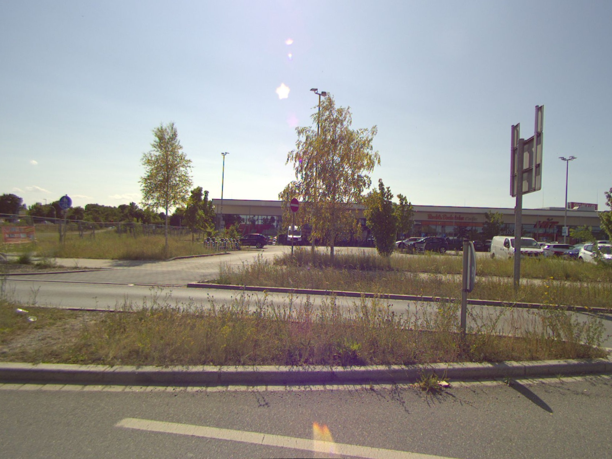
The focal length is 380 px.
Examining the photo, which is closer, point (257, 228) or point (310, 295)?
point (310, 295)

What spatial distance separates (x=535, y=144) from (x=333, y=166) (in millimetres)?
8728

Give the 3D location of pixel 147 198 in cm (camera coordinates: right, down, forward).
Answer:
(-828, -157, 1971)

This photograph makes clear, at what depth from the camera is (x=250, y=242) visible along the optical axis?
1658 inches

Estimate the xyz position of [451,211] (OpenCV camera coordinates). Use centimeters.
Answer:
(2434, -288, 6292)

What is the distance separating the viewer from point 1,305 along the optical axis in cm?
540

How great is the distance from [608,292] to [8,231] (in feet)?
85.0

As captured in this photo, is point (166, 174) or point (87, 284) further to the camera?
point (166, 174)

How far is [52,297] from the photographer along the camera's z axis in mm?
7525

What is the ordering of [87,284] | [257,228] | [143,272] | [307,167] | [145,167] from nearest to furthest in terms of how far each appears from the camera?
1. [87,284]
2. [143,272]
3. [307,167]
4. [145,167]
5. [257,228]

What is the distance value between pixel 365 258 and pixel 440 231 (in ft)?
150

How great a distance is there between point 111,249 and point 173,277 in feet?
28.8

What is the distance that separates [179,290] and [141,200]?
480 inches

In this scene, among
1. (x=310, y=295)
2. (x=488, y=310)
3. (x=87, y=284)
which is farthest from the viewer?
(x=87, y=284)

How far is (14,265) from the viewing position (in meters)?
12.7

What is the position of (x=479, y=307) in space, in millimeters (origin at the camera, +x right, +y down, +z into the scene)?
(3716, 1616, 8068)

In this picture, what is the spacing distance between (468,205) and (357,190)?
47.4 metres

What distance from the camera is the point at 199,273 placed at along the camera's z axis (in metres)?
11.9

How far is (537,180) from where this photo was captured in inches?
372

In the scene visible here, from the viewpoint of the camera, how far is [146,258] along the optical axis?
16.0m

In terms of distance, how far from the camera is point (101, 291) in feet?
28.5

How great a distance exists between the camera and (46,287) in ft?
29.2

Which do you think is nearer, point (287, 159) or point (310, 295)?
point (310, 295)
